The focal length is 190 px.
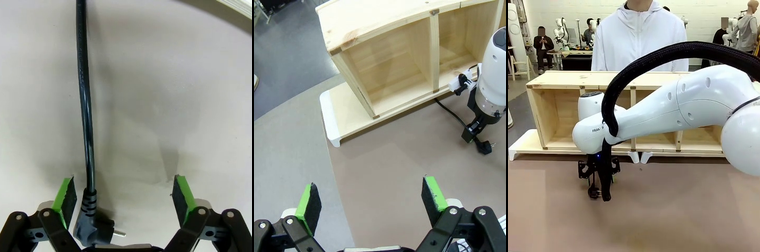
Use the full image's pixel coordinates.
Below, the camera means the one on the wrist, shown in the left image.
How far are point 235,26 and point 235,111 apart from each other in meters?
0.07

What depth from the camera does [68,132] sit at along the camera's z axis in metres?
0.14

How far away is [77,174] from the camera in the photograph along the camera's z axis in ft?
0.50

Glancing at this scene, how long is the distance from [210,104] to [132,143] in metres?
0.07

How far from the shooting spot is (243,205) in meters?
0.17

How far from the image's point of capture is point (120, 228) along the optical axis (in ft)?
0.59

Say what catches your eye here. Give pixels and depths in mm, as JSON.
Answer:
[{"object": "matte bench", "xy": [203, 94], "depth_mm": 129}]

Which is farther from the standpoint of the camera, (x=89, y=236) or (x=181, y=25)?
(x=89, y=236)

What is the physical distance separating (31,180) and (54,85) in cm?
9.3

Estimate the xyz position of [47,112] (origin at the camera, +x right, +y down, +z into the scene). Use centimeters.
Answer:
(-5.8, -1.0, 13.3)

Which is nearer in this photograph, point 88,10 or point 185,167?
point 88,10

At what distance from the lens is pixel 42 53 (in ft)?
0.38

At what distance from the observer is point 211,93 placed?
128mm

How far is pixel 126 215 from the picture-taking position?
0.17m

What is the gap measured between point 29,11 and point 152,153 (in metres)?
0.14

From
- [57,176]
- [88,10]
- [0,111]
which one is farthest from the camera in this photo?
[57,176]

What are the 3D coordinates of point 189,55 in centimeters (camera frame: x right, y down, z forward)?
(4.3, -4.8, 11.8)

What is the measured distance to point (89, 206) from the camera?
14.5cm
